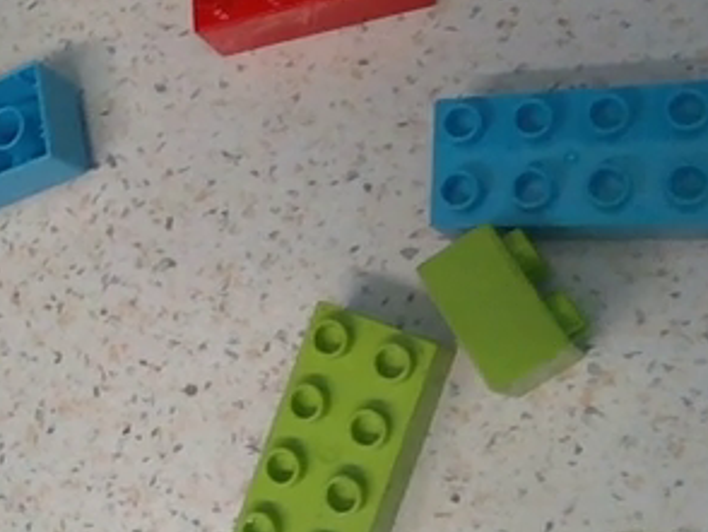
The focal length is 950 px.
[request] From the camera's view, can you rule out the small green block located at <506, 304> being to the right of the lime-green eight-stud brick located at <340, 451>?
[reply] No.
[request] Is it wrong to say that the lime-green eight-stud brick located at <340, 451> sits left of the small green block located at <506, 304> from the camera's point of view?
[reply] No.
